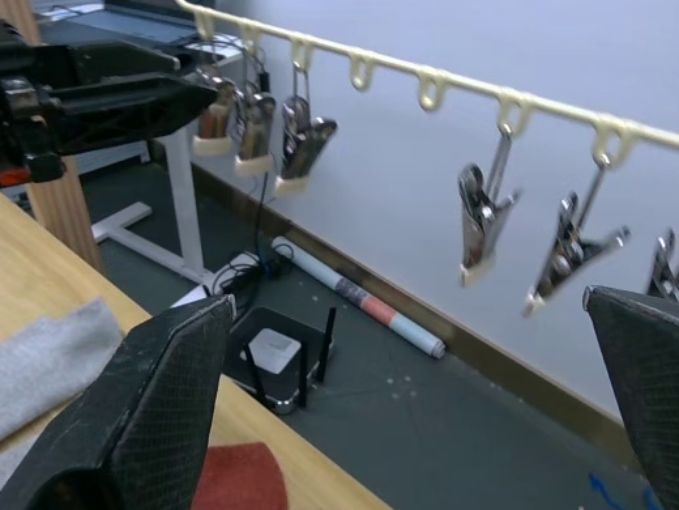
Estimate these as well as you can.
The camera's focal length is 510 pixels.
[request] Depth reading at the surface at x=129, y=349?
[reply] 3.1 inches
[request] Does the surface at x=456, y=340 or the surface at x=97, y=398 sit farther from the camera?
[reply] the surface at x=456, y=340
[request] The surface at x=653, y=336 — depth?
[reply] 3.2 inches
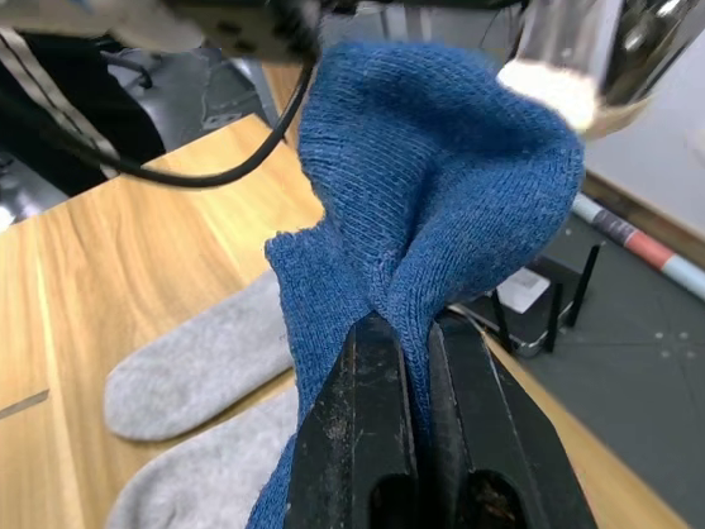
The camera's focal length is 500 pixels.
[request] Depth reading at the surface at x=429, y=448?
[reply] 2.8 inches
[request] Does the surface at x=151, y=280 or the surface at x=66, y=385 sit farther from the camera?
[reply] the surface at x=151, y=280
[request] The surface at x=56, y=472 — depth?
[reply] 11.9 inches
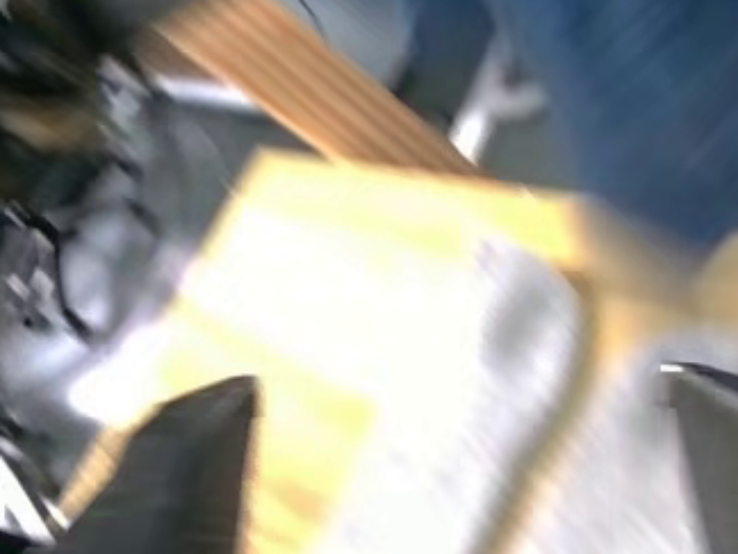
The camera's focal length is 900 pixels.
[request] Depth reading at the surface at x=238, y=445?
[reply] 3.7 inches
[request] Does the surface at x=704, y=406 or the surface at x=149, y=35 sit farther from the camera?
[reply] the surface at x=149, y=35
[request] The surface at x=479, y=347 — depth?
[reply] 13.8 inches
